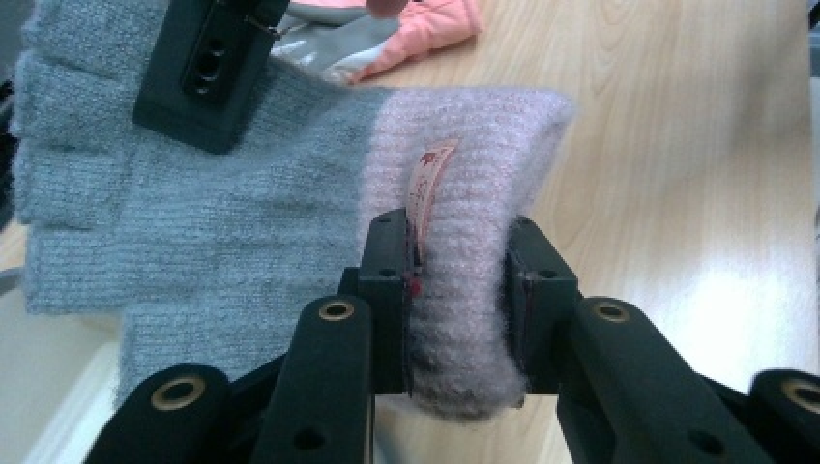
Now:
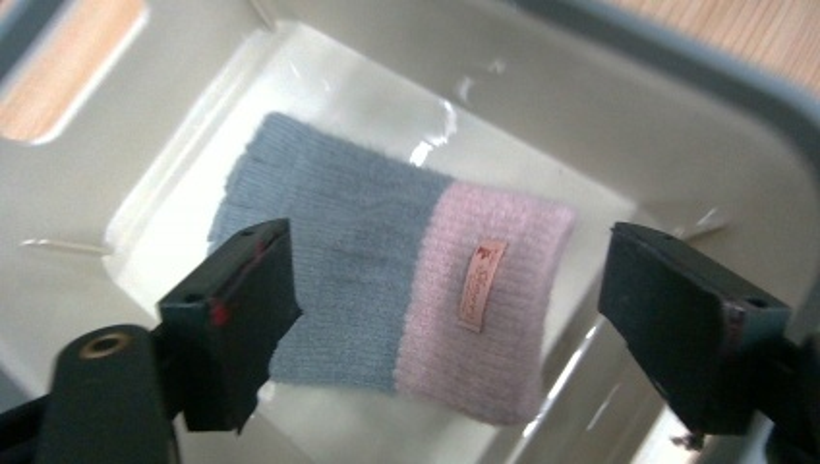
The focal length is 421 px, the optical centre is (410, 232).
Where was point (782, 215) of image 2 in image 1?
out of view
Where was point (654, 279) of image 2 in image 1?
on the gripper
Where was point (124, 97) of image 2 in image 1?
out of view
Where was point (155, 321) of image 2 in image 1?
out of view
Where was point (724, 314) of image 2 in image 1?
on the gripper
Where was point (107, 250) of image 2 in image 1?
out of view
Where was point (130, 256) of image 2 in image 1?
out of view
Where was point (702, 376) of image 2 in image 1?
on the gripper
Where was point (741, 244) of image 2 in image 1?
out of view
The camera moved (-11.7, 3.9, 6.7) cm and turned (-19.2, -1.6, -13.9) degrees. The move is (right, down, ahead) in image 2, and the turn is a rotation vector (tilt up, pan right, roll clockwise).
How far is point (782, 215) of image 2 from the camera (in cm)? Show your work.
Match in image 1: out of view, so can't triangulate
Depth by eye ≈ 11.4 cm
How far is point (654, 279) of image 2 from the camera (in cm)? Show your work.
Match in image 1: it moves with the camera, so can't triangulate
Depth by eye ≈ 8.3 cm
